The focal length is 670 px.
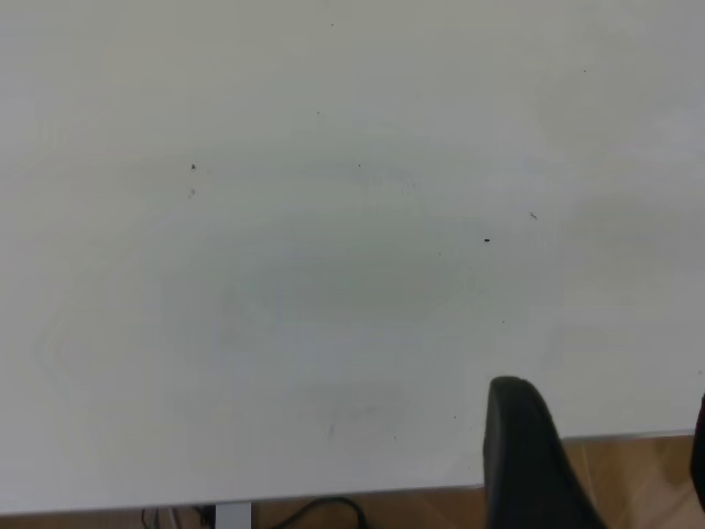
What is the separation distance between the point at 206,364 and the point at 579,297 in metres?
0.245

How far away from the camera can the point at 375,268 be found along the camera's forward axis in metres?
0.450

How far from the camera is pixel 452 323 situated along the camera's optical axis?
436 millimetres

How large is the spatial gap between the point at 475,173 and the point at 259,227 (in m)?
0.157

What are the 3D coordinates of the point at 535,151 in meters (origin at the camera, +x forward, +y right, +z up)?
(0.487, 0.126, 0.087)

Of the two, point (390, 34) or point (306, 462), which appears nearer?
point (306, 462)

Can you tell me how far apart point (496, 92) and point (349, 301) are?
20.0 centimetres

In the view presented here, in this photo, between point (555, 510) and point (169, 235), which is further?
point (169, 235)

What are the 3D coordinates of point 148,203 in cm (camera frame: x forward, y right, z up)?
(46.7, -14.6, 4.8)

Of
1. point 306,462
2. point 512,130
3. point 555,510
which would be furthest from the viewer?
point 512,130

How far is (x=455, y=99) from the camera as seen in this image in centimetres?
50.4

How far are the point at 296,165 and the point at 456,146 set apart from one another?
116 millimetres

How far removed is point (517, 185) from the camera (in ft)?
1.563

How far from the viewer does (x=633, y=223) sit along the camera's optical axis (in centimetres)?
46.6

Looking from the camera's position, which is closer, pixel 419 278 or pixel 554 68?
pixel 419 278

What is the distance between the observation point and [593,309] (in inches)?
17.40

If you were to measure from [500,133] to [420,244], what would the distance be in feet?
0.355

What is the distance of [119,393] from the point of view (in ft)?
1.368

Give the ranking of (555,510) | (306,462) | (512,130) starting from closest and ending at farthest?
1. (555,510)
2. (306,462)
3. (512,130)

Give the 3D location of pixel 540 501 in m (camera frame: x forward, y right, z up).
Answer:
(0.086, 0.023, -0.029)

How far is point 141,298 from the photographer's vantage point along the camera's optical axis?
44.0 centimetres

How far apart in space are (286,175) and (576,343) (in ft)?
0.741

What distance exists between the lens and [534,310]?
1.446 ft
